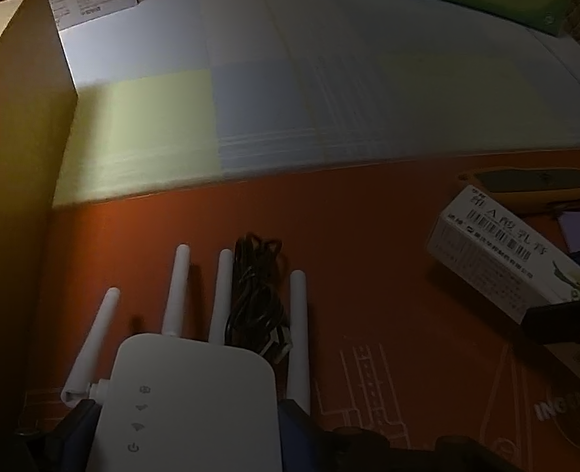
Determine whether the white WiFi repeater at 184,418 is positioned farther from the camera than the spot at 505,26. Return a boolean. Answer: False
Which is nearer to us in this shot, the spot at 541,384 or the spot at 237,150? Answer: The spot at 541,384.
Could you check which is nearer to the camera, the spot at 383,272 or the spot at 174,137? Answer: The spot at 383,272.
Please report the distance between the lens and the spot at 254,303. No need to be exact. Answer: Roughly 21 cm.
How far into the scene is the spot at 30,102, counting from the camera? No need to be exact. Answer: Roughly 27 cm.
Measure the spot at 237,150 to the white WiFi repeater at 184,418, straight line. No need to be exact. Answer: Roughly 23 cm.
